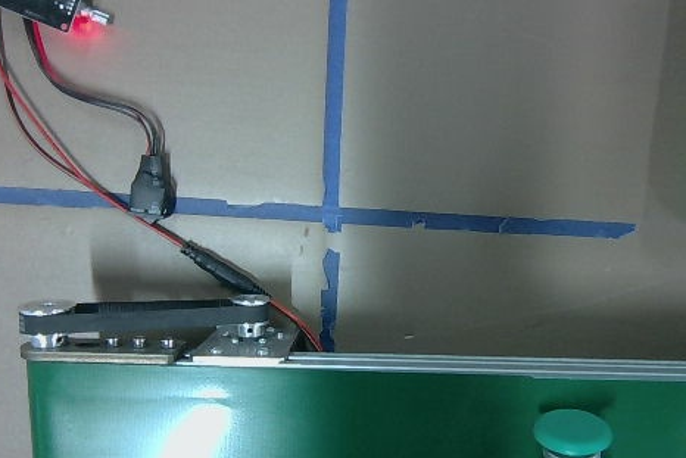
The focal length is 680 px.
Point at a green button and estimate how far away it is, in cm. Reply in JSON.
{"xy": [567, 432], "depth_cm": 34.7}
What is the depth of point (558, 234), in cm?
42.0
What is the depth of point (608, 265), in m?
0.424
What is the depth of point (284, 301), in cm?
42.1
